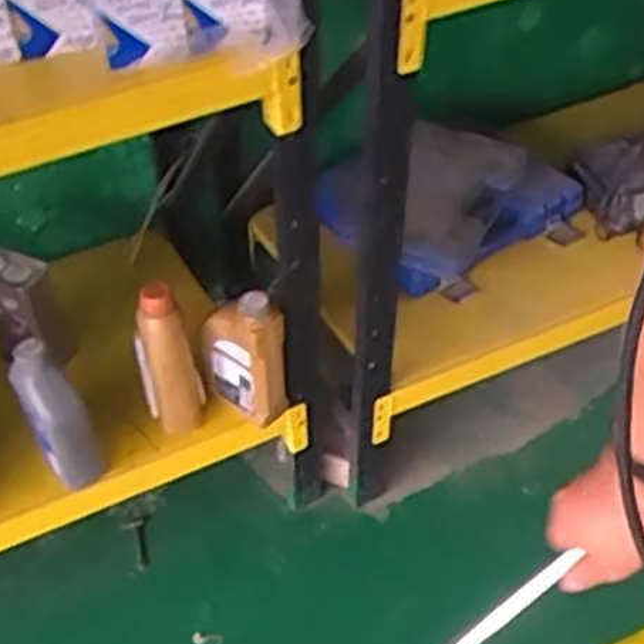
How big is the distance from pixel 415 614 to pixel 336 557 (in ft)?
0.50

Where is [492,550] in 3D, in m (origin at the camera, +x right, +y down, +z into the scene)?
(0.259, 0.347, 1.385)

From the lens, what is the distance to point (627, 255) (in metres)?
1.50

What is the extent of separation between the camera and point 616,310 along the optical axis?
1.45 meters

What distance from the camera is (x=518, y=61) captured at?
1729 millimetres

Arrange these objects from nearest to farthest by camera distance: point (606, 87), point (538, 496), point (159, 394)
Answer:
point (159, 394) → point (538, 496) → point (606, 87)

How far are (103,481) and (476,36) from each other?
3.303 ft

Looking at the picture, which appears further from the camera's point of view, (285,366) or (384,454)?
(384,454)

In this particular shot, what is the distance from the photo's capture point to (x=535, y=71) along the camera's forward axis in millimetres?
1759

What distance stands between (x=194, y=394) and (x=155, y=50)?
49.2 cm

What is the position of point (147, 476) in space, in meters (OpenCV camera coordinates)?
(-0.238, 0.210, 1.232)

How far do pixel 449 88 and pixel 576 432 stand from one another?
2.038ft

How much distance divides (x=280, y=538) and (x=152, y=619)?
0.23 meters

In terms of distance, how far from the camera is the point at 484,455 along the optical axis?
1.53 metres

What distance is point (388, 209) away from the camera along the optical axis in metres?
1.09

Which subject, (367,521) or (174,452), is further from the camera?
(367,521)

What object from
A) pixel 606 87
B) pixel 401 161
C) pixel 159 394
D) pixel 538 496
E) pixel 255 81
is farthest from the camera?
pixel 606 87

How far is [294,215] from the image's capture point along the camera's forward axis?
1.08 m

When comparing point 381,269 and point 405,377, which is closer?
point 381,269

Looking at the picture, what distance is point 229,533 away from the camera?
4.749 ft

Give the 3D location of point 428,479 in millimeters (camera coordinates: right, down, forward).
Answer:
(173, 257, 1492)

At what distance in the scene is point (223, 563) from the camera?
1408 millimetres

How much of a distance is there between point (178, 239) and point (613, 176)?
72.1 cm
